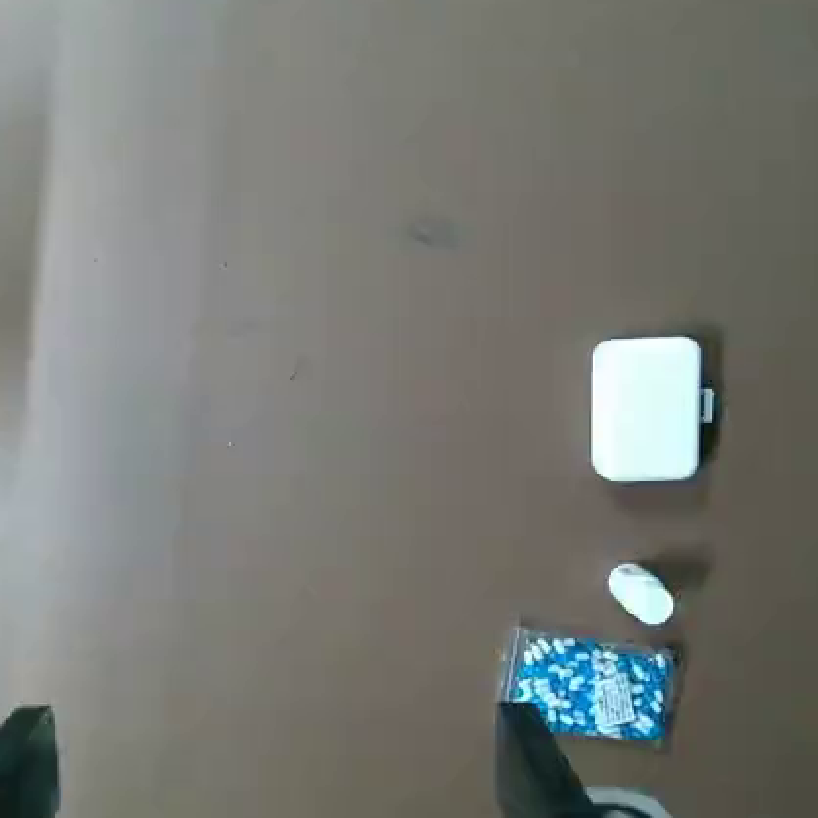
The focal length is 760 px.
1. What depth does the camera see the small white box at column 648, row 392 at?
About 0.56 m.
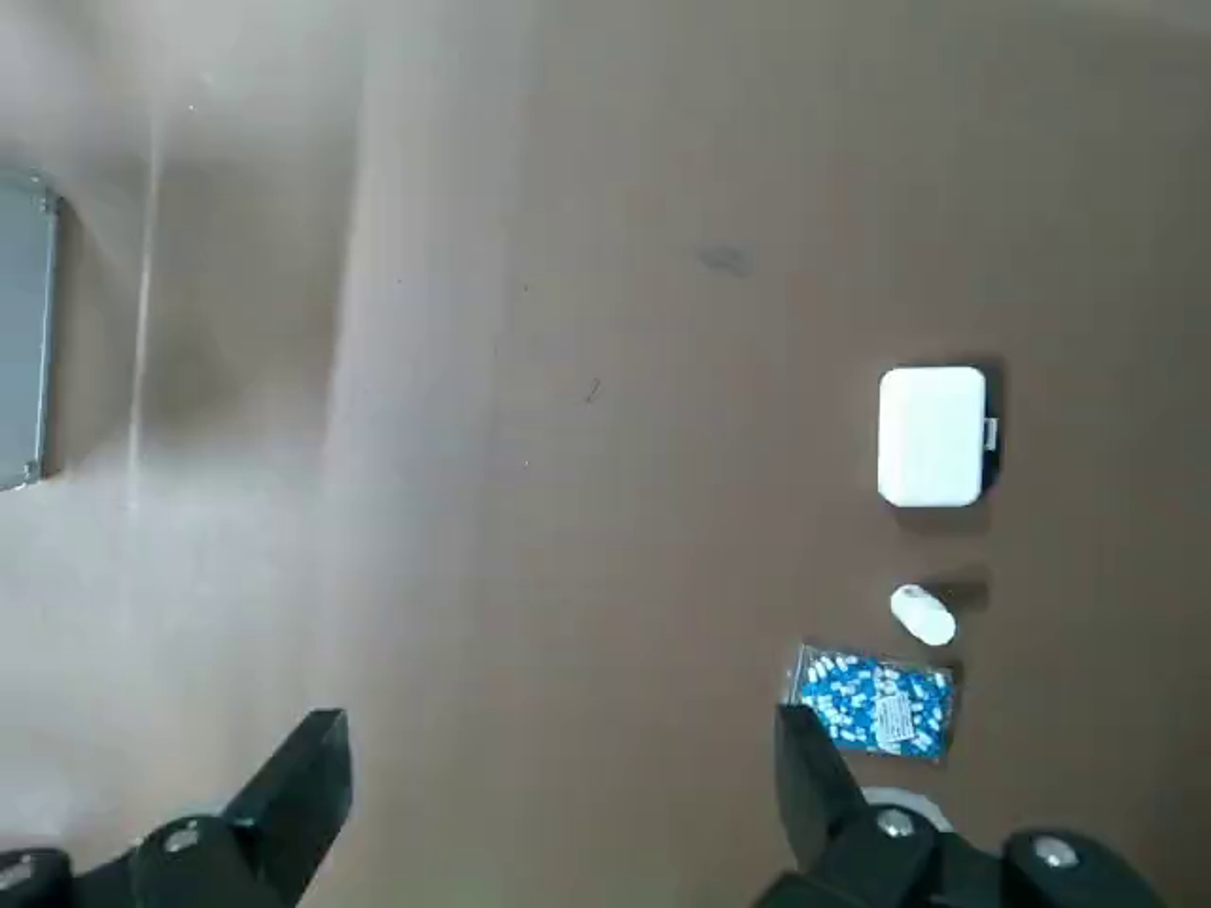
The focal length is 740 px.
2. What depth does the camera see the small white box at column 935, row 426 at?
About 0.56 m.
